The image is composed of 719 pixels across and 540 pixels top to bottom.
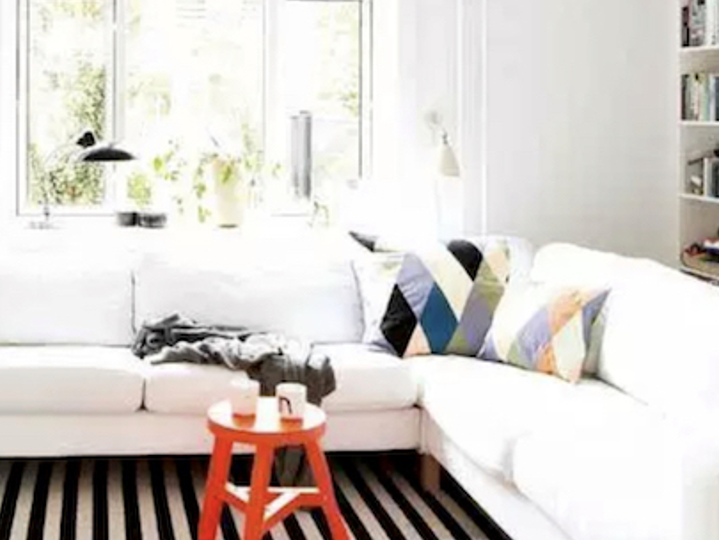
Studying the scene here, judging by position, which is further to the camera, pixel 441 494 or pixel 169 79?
pixel 169 79

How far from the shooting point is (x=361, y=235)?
20.1ft

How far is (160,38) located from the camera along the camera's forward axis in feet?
21.7

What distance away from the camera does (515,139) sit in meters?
6.54

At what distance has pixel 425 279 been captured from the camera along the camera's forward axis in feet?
18.1

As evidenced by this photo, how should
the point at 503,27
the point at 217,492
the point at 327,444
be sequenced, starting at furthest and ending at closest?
the point at 503,27
the point at 327,444
the point at 217,492

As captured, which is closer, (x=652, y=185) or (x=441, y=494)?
(x=441, y=494)

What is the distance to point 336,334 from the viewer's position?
18.8 ft

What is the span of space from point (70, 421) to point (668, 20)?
10.0 ft

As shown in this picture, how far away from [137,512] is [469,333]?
1.29m

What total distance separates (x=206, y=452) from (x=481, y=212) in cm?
192

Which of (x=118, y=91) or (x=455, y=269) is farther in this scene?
(x=118, y=91)

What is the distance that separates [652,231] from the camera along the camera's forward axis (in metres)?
6.67

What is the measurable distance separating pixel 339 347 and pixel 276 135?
4.59ft

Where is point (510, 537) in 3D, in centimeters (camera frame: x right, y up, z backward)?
(40, -70, -421)

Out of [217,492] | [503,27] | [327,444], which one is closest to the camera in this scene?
[217,492]

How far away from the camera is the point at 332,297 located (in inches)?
227

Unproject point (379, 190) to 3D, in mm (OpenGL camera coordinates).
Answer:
(80, 322, -6555)

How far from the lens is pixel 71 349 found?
5491 mm

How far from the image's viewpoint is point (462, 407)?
15.1 ft

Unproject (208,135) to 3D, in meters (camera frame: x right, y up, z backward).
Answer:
(-0.62, 0.55, -6.64)

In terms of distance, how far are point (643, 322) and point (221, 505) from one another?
4.46ft

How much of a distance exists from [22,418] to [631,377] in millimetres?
1892
